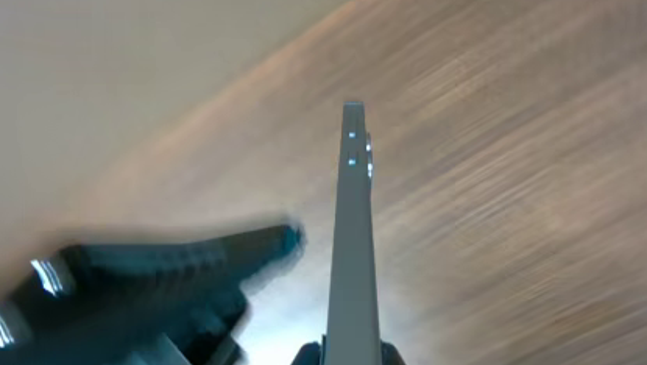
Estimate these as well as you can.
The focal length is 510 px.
The point at (594, 334) and the point at (476, 259): which one is nearer to the camera?
It looks like the point at (594, 334) is nearer.
The point at (448, 91) and the point at (493, 251): which one is nearer to the camera?
It looks like the point at (493, 251) is nearer.
The point at (113, 172) and the point at (95, 0): which one is nearer to the camera?
It looks like the point at (95, 0) is nearer.
